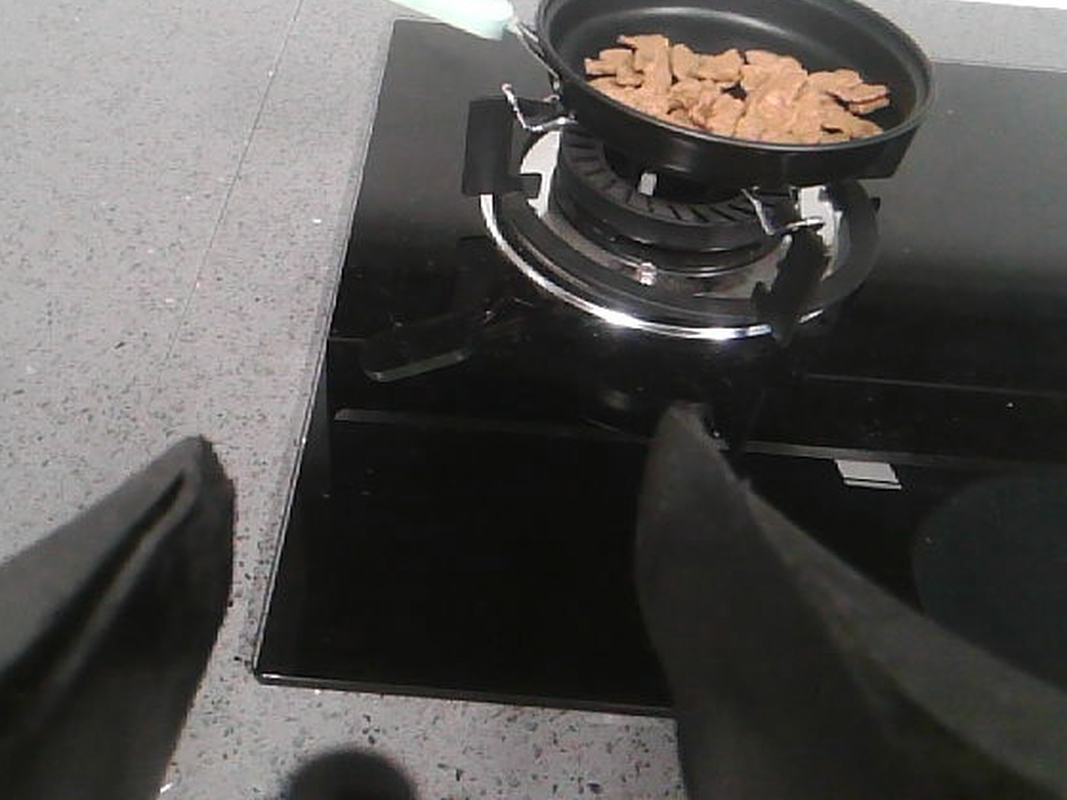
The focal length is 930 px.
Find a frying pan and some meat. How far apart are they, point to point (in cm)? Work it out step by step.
Frying pan: at (709, 6), depth ≈ 45.8 cm
Meat: at (754, 94), depth ≈ 39.4 cm
Offset across the image ≈ 5.7 cm
Depth offset = 45.8 - 39.4 = 6.4 cm
Total distance = √(offset across the image² + depth offset²) = √(5.7² + 6.4²) = 8.6 cm
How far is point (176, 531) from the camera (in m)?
0.093
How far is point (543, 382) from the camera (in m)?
0.365
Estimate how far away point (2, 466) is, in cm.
32.8
